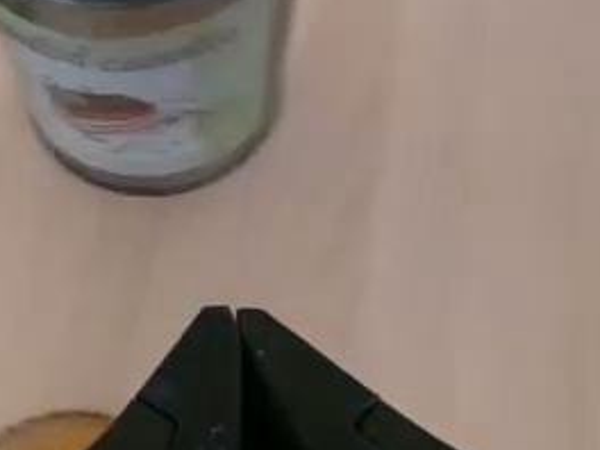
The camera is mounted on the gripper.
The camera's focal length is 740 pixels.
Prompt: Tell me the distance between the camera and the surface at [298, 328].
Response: About 199 mm.

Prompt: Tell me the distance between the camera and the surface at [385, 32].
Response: About 233 mm.

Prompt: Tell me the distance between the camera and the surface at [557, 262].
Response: About 214 mm.

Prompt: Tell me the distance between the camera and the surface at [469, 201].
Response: About 217 mm.

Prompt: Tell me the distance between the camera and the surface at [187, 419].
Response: About 70 mm.

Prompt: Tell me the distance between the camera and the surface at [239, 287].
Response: About 201 mm.

